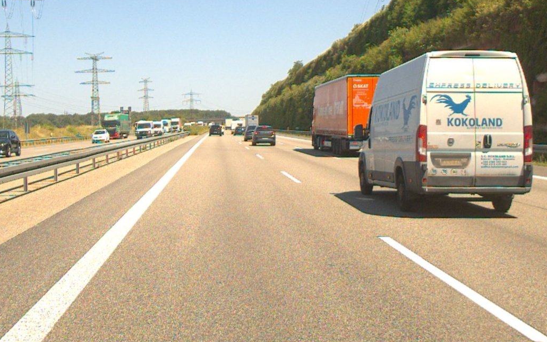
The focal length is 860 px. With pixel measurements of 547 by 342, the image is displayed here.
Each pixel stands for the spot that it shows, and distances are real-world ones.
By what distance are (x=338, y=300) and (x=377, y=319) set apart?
789mm

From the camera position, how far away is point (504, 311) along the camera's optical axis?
739cm

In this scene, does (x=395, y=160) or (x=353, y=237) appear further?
(x=395, y=160)

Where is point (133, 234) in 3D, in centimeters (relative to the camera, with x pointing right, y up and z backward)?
(-199, -86, -1216)

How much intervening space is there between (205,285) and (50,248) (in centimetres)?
313

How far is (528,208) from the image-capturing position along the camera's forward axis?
1485 centimetres

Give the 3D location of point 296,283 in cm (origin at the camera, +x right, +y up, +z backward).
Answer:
(22, -106, -858)

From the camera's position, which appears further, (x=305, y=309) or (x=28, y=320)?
(x=305, y=309)

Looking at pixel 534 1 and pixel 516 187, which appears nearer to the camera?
pixel 516 187

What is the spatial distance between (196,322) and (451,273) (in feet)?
11.4

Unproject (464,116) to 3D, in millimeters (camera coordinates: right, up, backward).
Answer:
(2966, 810, -13483)

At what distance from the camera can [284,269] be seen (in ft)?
31.0

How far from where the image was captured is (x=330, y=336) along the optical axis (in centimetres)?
644

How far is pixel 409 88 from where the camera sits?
51.8 ft

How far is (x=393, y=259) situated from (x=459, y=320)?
123 inches

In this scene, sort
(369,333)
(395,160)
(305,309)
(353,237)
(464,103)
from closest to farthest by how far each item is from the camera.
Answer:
(369,333) → (305,309) → (353,237) → (464,103) → (395,160)

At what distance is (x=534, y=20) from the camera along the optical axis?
47108mm

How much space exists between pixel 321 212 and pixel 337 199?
2.94m

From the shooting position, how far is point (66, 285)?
27.1 ft

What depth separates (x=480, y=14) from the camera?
56831 mm

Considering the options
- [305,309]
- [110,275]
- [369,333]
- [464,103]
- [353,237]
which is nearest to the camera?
[369,333]

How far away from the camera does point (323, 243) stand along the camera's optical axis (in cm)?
1156

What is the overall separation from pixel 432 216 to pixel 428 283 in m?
6.03
